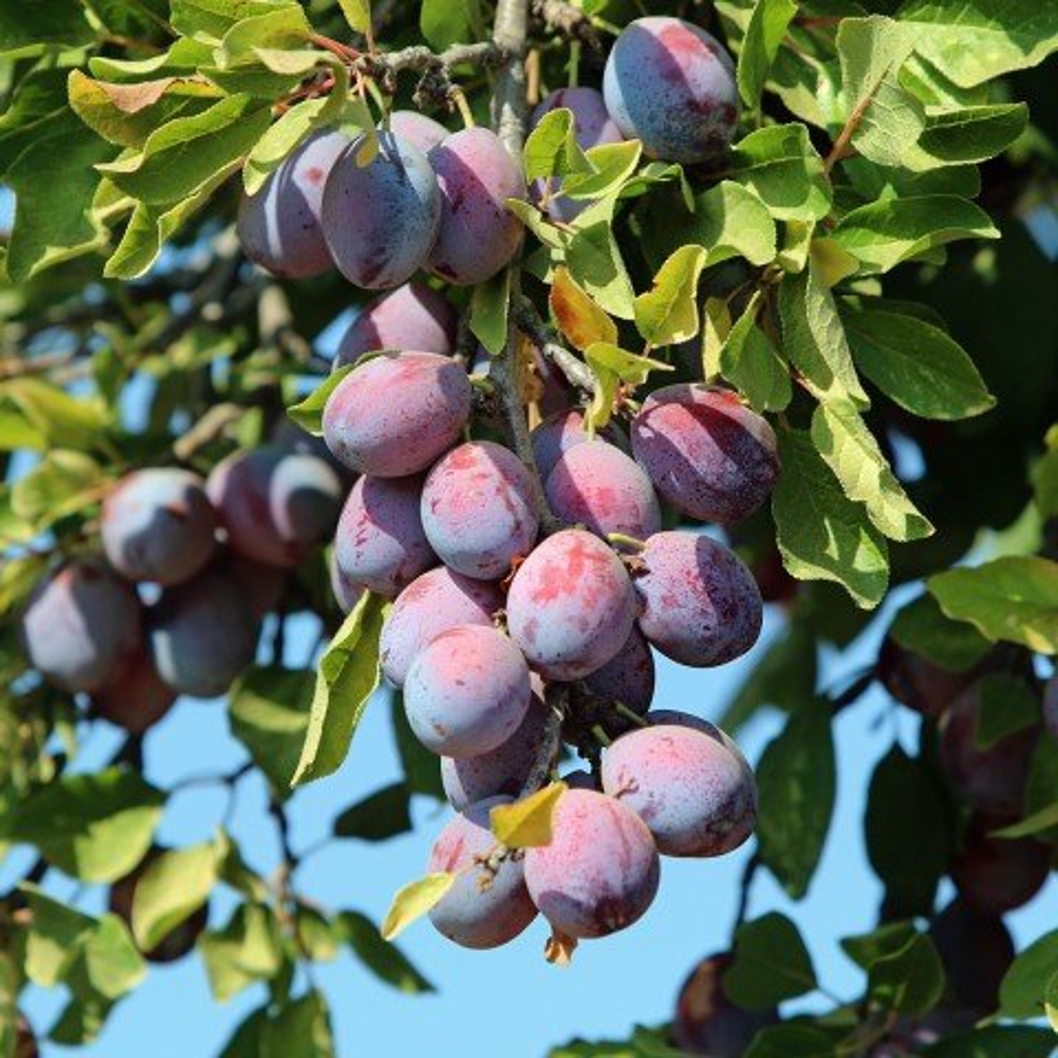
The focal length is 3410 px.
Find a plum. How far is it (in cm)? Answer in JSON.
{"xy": [382, 212], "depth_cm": 91.4}
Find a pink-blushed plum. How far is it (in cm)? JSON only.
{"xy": [477, 884], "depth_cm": 86.5}
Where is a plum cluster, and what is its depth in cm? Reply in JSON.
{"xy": [547, 618], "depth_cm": 85.5}
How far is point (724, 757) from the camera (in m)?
0.879
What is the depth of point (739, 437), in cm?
92.1
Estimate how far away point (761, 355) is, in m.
0.940
